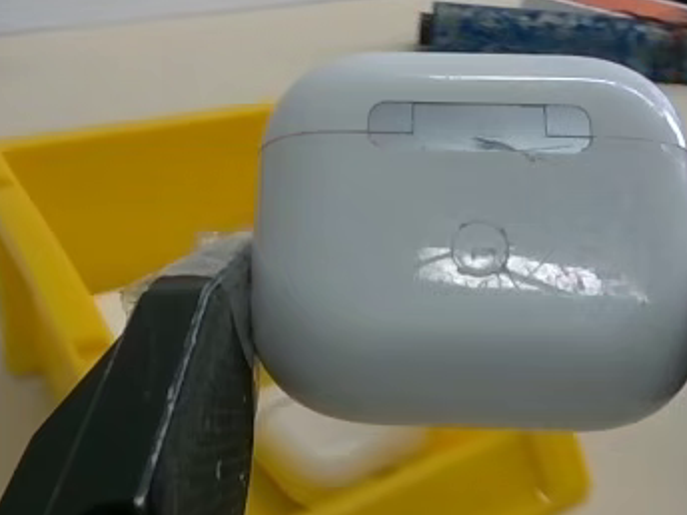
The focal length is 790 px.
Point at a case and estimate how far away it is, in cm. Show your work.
Position in the image: (474, 220)
Endpoints: (472, 426), (483, 57)
Span in pixels = √((483 − 472)² + (426 − 57)²) = 369 px
Physical span ≈ 4.5 cm
Depth = focal length × physical span / span in pixels = 790 × 4.5 / 369 = 9.6 cm
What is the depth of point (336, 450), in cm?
24.2
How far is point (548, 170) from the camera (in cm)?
9.2
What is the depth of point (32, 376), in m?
0.293
